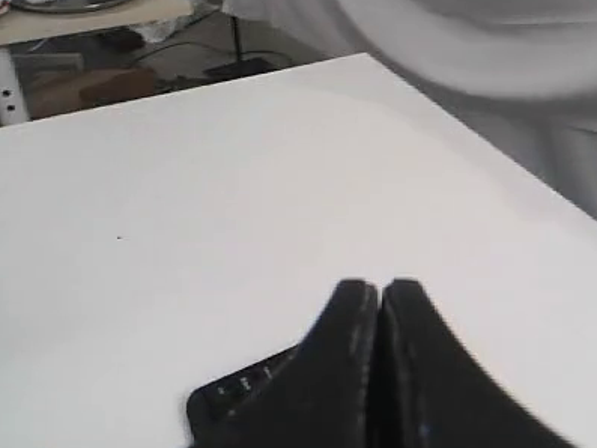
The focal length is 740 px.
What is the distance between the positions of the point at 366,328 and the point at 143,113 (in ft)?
3.163

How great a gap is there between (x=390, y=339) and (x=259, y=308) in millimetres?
601

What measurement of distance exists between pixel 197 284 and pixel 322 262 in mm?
122

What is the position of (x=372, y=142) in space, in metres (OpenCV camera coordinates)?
(0.094, -0.105, 0.941)

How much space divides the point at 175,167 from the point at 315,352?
82.8 cm

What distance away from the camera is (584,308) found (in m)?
0.673

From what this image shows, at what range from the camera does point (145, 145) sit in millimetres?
948

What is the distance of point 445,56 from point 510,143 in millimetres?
153

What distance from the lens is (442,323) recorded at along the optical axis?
97mm

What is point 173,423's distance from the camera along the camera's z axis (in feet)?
1.942

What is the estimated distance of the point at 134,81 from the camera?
172.1 cm

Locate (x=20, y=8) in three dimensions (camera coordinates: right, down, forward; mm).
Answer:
(-419, -329, 1154)

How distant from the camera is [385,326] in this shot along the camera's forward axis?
0.325 ft

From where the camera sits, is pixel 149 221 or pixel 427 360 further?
pixel 149 221

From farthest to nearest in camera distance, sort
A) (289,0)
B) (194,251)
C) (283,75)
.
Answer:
1. (289,0)
2. (283,75)
3. (194,251)

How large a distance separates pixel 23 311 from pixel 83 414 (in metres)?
0.144

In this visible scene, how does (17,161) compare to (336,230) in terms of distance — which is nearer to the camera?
(336,230)

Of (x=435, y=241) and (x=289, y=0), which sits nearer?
(x=435, y=241)

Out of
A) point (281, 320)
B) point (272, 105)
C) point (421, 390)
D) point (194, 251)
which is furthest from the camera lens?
point (272, 105)

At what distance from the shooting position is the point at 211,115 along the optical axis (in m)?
1.014

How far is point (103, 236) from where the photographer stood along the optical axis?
2.590 feet

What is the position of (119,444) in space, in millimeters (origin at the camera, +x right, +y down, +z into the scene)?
(-130, 160, 579)

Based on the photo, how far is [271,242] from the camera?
0.773 meters
